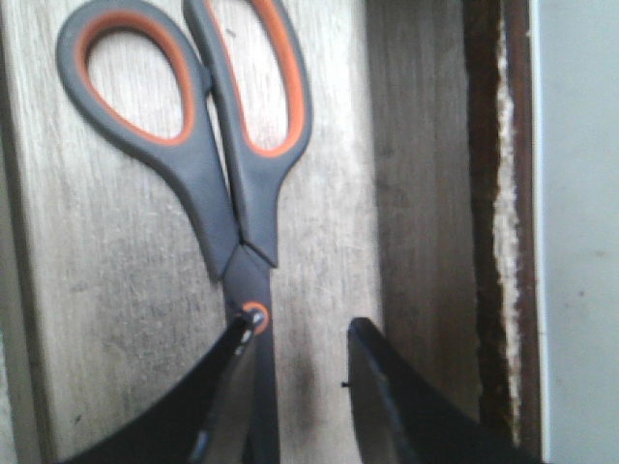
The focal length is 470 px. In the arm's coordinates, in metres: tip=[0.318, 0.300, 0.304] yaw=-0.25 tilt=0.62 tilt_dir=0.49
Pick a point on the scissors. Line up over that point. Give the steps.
Scissors: at (235, 221)
Where the gripper would land: (234, 317)
Gap right in the image: about -0.001 m
Gap up in the image: about 0.035 m
Image right, in the arm's axes = (cos(yaw), sin(yaw)) = (cos(-0.25), sin(-0.25)) = (0.969, -0.247)
Image up, in the arm's axes = (-sin(yaw), cos(yaw)) = (0.247, 0.969)
Move = gap right * image right + gap up * image up = -0.001 * (0.969, -0.247) + 0.035 * (0.247, 0.969) = (0.008, 0.034) m
Goal = tip + move = (0.318, 0.300) + (0.008, 0.034) = (0.326, 0.334) m
Length of the move = sqrt(0.008^2 + 0.034^2) = 0.035 m
Lined up before the move (within 0.02 m)? 0.035 >= 0.02, so no
